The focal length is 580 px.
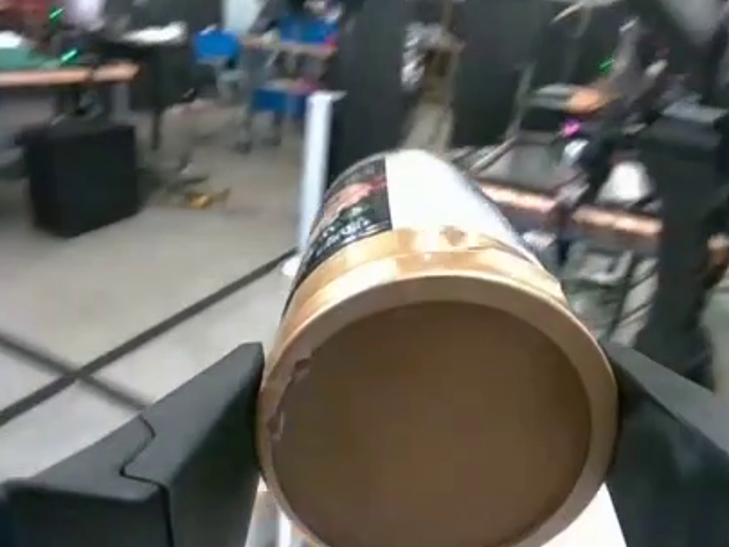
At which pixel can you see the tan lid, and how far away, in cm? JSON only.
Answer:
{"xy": [306, 421], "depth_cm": 9.0}

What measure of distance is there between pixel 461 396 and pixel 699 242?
1.820ft

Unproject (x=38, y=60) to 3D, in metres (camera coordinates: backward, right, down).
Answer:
(-3.373, -1.887, -1.237)

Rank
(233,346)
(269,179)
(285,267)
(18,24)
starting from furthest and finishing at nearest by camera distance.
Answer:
(269,179) > (18,24) > (285,267) > (233,346)

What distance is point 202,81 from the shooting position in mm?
5563

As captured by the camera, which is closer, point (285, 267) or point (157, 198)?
point (285, 267)

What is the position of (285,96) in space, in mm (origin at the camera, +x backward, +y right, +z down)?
(-5635, -761, -1712)

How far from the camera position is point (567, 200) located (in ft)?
5.831

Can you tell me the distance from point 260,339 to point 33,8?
2932mm

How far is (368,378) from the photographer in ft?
0.294

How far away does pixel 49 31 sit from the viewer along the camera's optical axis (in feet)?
12.190

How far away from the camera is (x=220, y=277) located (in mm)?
3130

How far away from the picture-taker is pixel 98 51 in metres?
3.809

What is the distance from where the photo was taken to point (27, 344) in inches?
93.76

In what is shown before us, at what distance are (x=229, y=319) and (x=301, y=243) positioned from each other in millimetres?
1056

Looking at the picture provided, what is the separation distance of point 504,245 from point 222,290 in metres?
2.998

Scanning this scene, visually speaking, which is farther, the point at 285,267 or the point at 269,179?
the point at 269,179

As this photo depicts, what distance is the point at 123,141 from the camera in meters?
3.510
